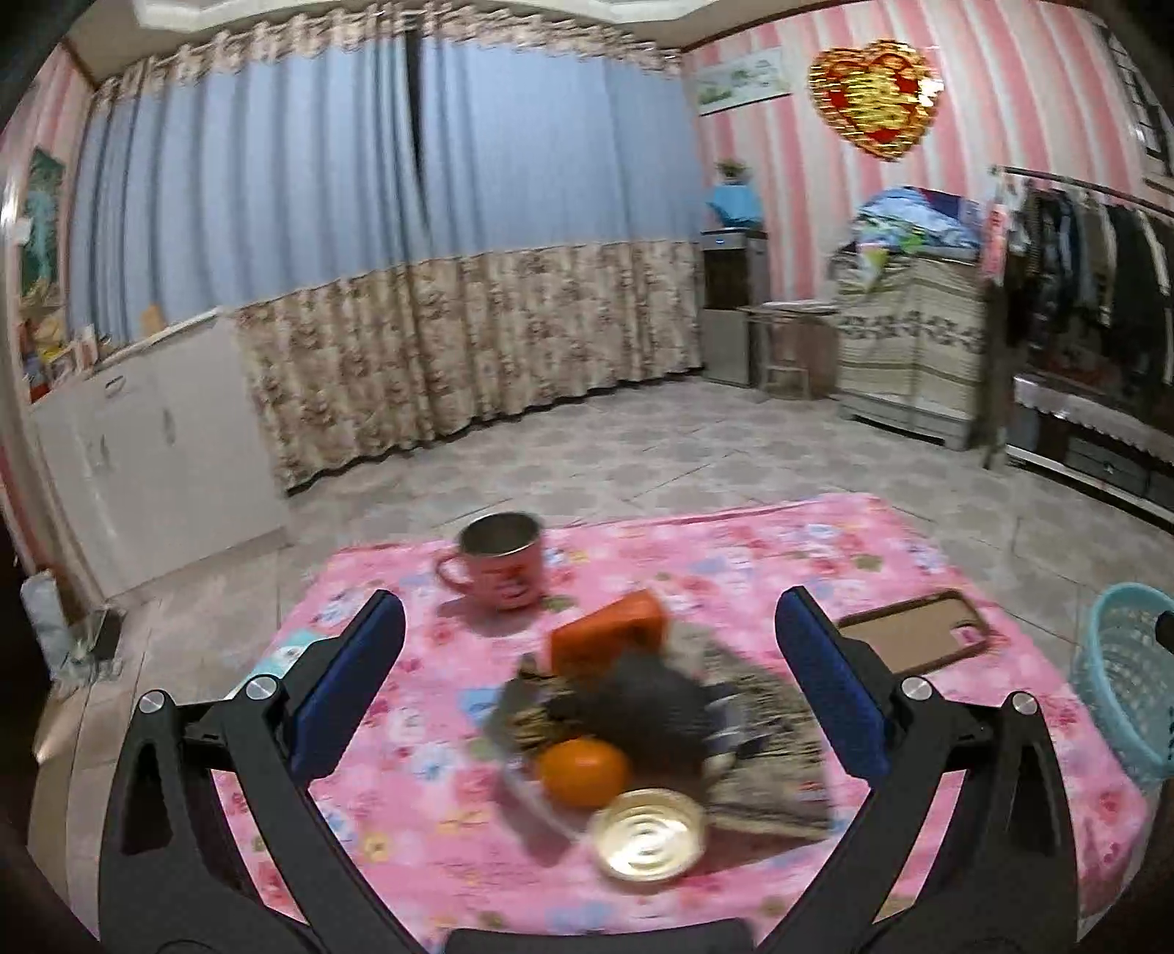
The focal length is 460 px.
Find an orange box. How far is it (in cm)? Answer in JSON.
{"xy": [608, 630], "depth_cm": 28.2}
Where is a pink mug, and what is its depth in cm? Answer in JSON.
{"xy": [499, 561], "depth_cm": 36.2}
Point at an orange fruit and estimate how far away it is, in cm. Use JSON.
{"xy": [582, 764], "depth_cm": 20.9}
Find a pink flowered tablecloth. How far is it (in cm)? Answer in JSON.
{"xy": [396, 792], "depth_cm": 22.2}
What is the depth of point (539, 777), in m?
0.214
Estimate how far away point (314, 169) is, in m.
1.523
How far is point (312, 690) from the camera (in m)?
0.066
